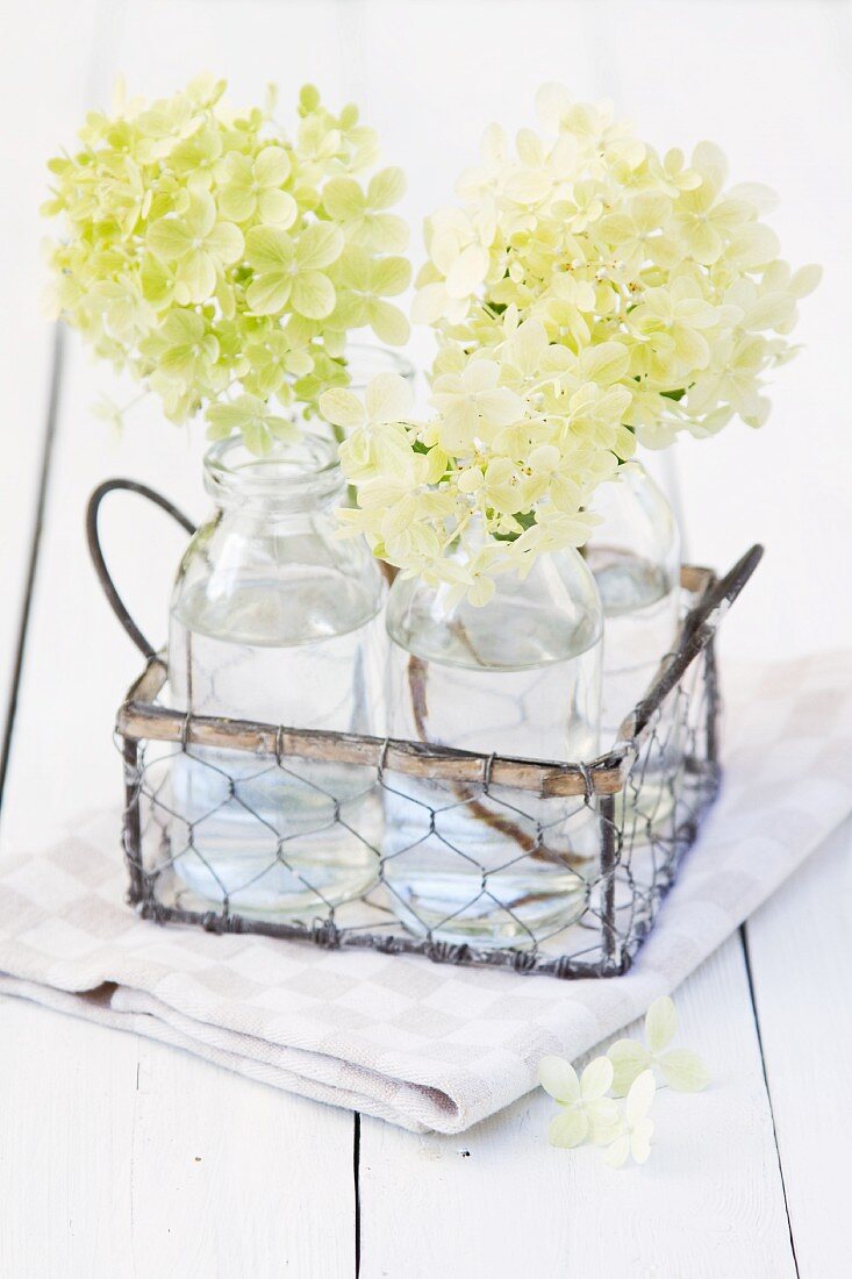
Prompt: how far away is the wire basket from the camera in this shot
No need to be exact.
Response: Approximately 0.73 metres.

Prompt: Work out how far the bottle neck at (276, 477) is from the camera's viewpoint. No need to be exact.
Response: Approximately 0.75 metres.

Prompt: Give the 3D distance separating the white hydrangea flower head at (621, 265) and the wire basket at (594, 797). No need to be exact.
Response: Approximately 0.15 metres.

Prompt: What is the distance between the camera and the basket wire handle at (100, 554)? No need to be exact.
Response: Approximately 0.79 metres.

Prompt: Camera distance of point (501, 473)? No need to be exact.
Response: Approximately 0.65 metres.

